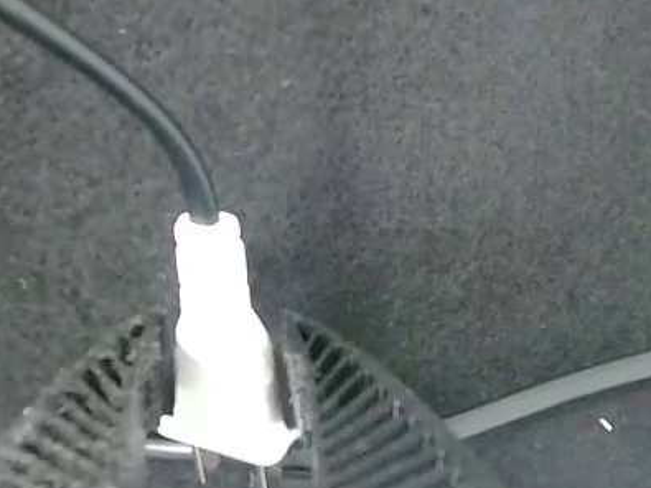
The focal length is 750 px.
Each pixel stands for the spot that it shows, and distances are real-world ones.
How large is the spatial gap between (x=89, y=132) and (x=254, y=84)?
0.108 ft

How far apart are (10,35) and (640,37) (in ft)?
0.386

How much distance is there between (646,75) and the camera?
0.463 ft

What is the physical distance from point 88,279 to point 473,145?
78 millimetres

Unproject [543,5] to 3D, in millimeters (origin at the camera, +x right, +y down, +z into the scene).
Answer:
(40, -44, 141)

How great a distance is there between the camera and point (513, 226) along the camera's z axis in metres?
0.142

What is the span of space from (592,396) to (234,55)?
92 millimetres

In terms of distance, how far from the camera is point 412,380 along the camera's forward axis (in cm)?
14.3

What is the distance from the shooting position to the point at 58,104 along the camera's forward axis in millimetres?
141

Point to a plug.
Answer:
(218, 355)

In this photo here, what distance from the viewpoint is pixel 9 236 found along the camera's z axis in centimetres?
14.2

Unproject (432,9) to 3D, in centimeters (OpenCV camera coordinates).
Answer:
(2.0, -4.4, 14.1)

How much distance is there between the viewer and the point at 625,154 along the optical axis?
0.465 feet

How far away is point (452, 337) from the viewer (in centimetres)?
14.3

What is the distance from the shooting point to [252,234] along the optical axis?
14.2 cm
